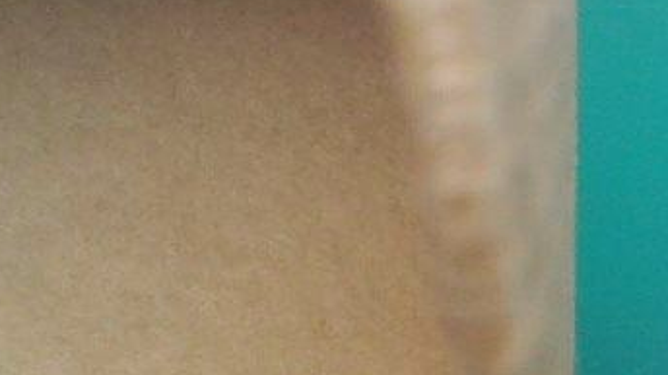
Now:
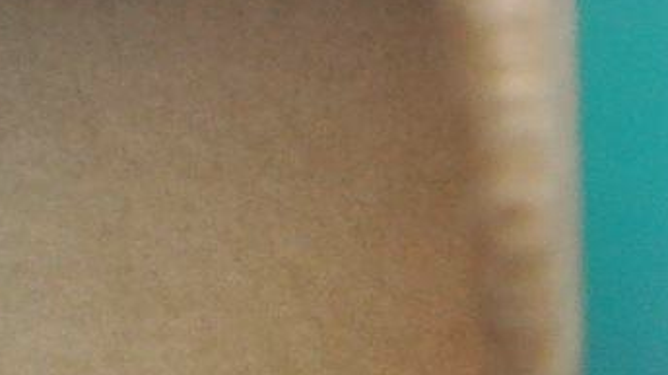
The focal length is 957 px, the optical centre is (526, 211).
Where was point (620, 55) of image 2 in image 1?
out of view
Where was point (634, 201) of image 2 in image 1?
out of view
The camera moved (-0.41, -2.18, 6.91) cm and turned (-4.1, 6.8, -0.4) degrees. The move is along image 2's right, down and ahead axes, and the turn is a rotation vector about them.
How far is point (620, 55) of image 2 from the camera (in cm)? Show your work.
In image 1: out of view, so can't triangulate
Depth ~ 49.6 cm
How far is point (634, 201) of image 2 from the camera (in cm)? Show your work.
In image 1: out of view, so can't triangulate
Depth ~ 45.3 cm
